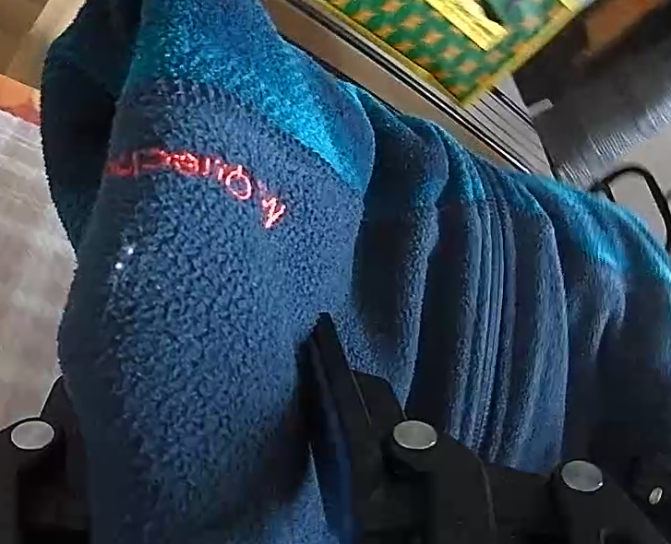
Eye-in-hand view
The range from the camera to the surface at 225,513 is 7.7 centimeters.
Between the surface at 471,334 and the surface at 336,488, the one that lies farther from the camera is the surface at 471,334.
Between the dark blue fleece jacket at pixel 218,247 and the surface at 353,15, the object deeper in the scene is the surface at 353,15.
The distance between the lens and the surface at 259,149 is 10.1 centimeters.
In the depth comparison of the surface at 154,414 and the surface at 325,188, the closer one is the surface at 154,414.
